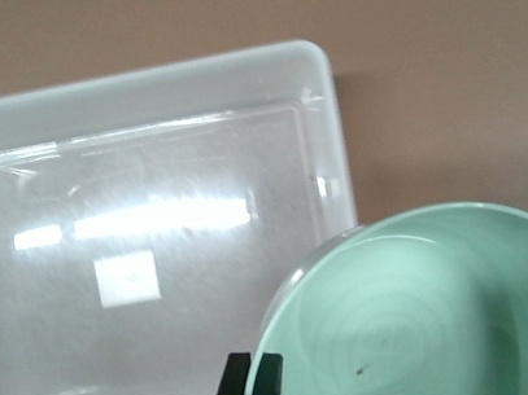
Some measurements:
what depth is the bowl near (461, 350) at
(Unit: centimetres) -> ~19.2 centimetres
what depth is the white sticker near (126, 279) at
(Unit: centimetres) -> ~37.4 centimetres
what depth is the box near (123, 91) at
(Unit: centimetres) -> ~29.4 centimetres
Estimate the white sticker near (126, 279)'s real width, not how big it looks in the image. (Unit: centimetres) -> ~4.4 centimetres
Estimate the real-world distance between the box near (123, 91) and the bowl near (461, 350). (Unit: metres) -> ~0.228 metres
